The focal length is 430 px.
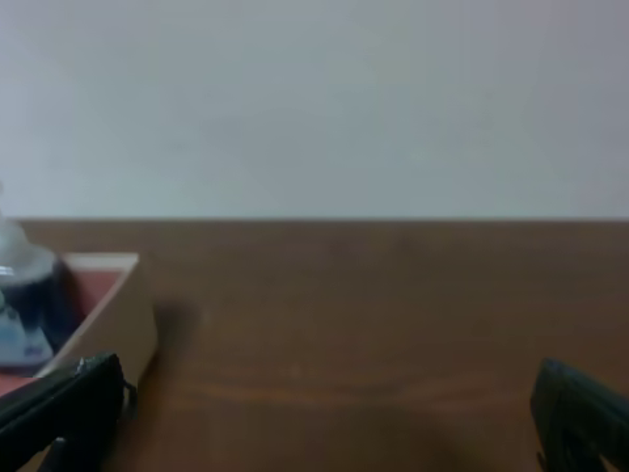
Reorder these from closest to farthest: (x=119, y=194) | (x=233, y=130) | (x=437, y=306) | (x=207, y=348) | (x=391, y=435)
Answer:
1. (x=391, y=435)
2. (x=207, y=348)
3. (x=437, y=306)
4. (x=233, y=130)
5. (x=119, y=194)

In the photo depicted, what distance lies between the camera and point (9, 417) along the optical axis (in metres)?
0.07

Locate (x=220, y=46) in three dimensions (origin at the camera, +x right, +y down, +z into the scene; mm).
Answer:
(-116, -236, 529)

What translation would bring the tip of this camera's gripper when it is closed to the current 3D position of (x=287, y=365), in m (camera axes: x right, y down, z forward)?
(-0.024, 0.076, 0.271)

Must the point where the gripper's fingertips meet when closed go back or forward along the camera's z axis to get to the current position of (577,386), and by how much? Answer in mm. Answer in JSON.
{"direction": "back", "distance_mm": 18}

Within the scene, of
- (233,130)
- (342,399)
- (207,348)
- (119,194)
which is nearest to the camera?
(342,399)

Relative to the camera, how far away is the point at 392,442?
296 millimetres

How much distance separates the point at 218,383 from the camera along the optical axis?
13.75 inches

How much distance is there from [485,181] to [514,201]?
0.05m

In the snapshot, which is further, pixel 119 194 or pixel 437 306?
pixel 119 194

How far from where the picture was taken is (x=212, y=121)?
1.874ft

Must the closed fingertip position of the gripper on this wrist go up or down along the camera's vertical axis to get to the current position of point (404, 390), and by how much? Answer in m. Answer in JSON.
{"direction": "down", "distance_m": 0.089}

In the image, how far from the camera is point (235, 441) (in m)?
0.30

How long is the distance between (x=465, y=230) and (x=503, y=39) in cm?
24.6

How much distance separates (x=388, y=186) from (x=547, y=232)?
0.748ft

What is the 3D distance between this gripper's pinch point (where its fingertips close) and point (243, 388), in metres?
0.27

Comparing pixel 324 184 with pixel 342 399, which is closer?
pixel 342 399

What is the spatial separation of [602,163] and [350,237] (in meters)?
0.36

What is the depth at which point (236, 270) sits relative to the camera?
1.677 feet

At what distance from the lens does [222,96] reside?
0.56 m

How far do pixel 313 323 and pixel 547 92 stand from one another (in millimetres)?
414

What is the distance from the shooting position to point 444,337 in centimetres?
39.2

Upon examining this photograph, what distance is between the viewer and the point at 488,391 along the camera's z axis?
1.097 ft

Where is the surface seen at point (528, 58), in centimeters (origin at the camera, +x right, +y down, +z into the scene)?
(26.4, -21.8, 51.3)

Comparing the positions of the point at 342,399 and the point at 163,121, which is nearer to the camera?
the point at 342,399

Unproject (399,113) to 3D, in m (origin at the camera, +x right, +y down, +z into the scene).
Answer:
(0.111, -0.160, 0.551)

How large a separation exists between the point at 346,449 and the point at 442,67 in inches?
17.59
